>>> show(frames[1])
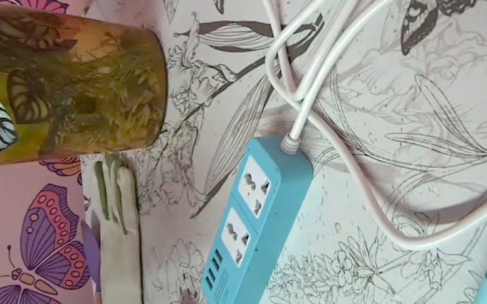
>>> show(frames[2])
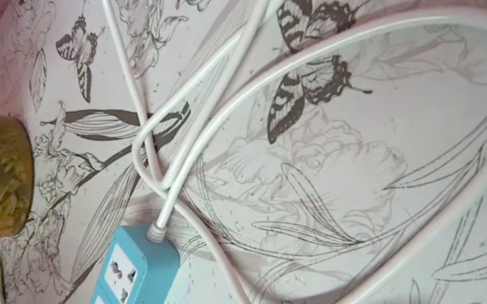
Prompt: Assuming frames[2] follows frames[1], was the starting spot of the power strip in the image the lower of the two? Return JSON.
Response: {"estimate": "no"}

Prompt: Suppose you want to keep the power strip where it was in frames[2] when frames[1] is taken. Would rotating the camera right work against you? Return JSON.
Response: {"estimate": "no"}

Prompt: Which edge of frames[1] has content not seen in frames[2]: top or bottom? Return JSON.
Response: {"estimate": "bottom"}

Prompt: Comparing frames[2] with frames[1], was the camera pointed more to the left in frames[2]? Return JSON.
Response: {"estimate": "no"}

